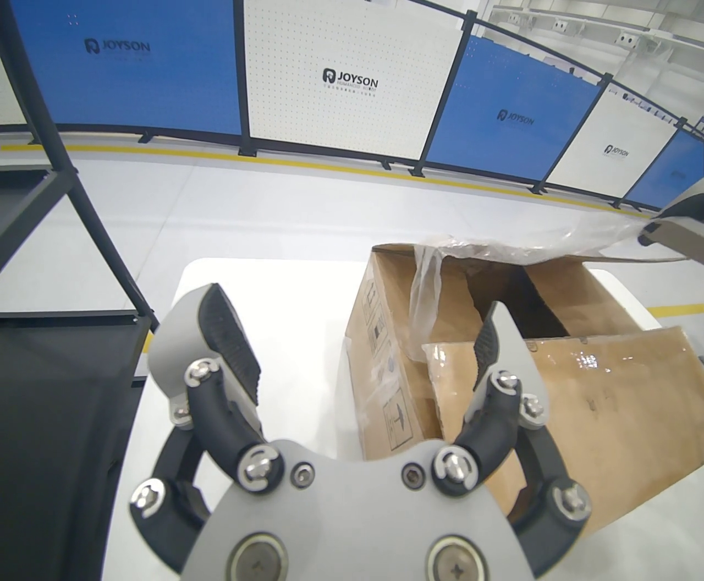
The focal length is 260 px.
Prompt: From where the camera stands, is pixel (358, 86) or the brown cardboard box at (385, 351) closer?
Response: the brown cardboard box at (385, 351)

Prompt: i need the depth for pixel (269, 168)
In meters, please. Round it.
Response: 1.97 meters

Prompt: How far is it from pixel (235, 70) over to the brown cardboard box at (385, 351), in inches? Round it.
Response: 88 inches

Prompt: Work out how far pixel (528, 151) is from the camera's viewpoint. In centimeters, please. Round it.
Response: 247 centimeters

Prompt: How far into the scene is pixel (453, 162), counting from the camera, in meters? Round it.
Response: 2.44 meters

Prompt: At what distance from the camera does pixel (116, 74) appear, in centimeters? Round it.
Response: 150 centimeters

